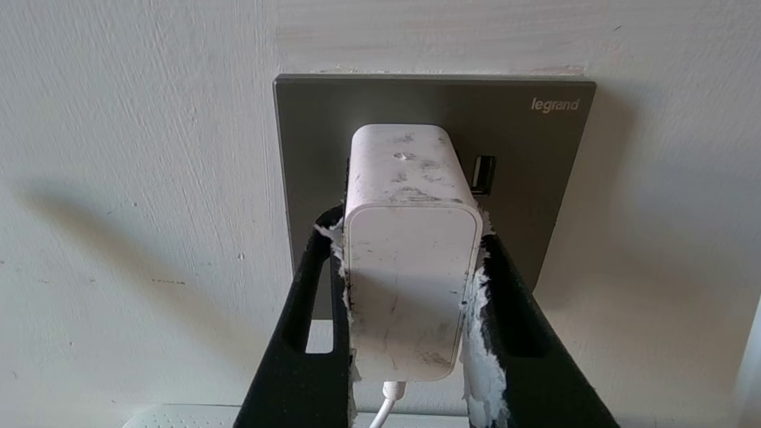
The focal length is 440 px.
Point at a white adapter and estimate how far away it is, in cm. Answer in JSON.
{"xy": [411, 219], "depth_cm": 9.6}
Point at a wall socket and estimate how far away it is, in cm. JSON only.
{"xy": [513, 120], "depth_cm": 12.8}
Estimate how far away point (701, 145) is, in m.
0.142
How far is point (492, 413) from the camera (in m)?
0.079
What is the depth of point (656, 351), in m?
0.195
